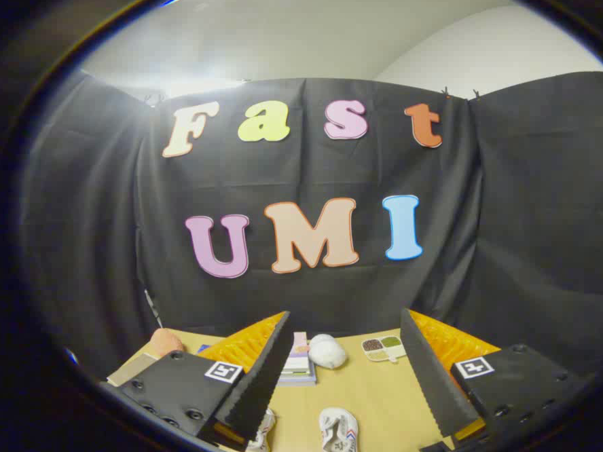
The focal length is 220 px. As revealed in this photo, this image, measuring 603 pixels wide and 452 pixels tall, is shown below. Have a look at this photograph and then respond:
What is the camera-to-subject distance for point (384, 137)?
86.9 centimetres

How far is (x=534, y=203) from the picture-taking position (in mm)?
518

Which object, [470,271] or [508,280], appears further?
[470,271]

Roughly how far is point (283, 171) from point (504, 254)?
3.501 ft

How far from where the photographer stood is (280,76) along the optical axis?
2.630m

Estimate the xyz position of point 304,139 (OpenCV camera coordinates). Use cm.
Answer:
(-0.2, -41.5, 87.6)

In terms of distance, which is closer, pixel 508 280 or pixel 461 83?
pixel 508 280

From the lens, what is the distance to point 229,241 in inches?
35.65

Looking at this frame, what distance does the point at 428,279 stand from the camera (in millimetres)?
886

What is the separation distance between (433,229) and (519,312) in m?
0.628

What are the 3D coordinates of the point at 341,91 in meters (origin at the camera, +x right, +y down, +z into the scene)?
(0.149, -0.732, 0.862)

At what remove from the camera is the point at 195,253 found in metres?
0.920

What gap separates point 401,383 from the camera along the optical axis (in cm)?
46.0

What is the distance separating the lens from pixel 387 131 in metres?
0.868

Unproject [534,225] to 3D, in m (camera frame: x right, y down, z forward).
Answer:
(0.910, -0.004, 0.523)

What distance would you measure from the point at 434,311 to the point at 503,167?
2.934 ft

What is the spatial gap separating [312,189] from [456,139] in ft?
2.677

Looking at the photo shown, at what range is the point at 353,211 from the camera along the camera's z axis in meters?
0.886

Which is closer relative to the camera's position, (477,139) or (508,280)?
(508,280)

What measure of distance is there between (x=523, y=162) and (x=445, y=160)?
404mm

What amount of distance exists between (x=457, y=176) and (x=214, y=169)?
1121 mm
